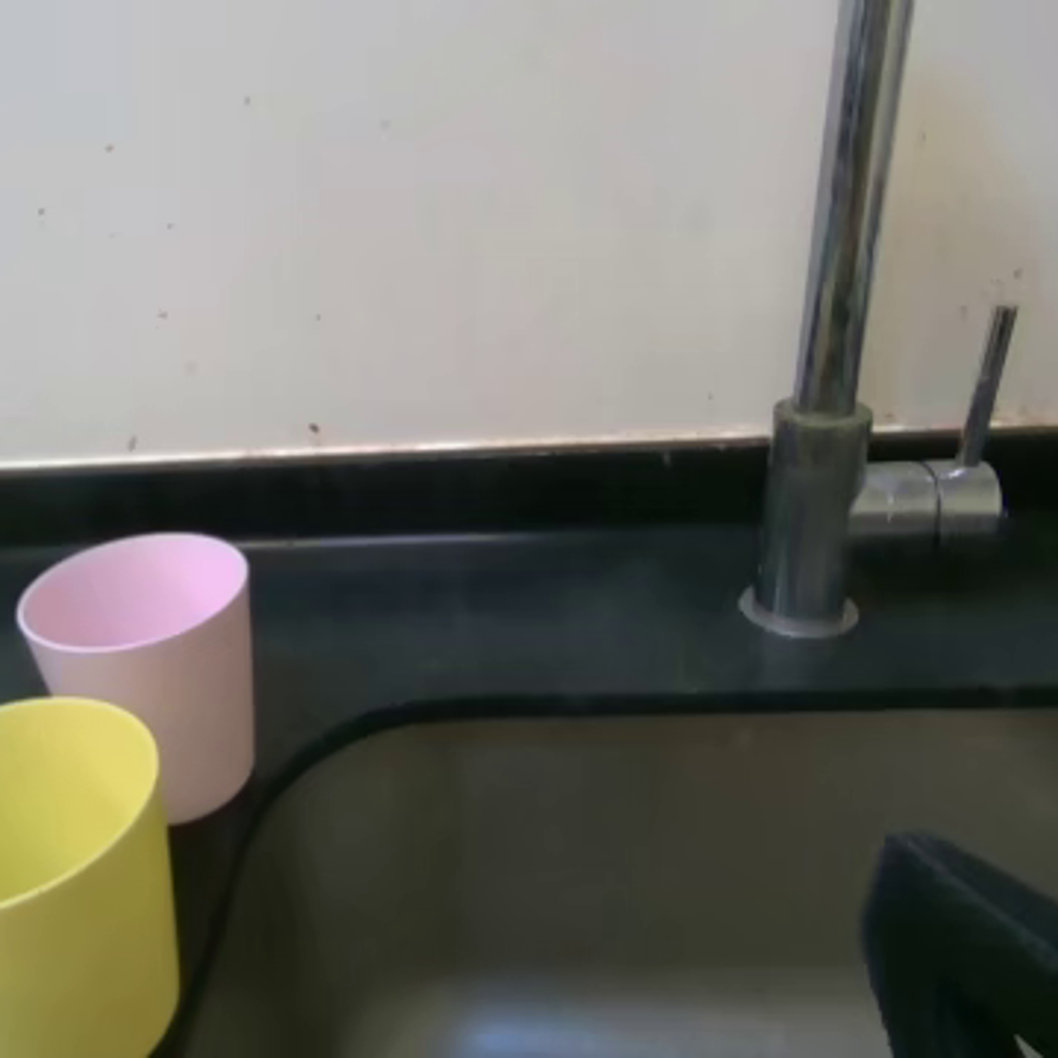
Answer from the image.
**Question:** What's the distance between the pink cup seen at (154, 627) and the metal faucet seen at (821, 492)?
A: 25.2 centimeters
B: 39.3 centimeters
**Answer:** A

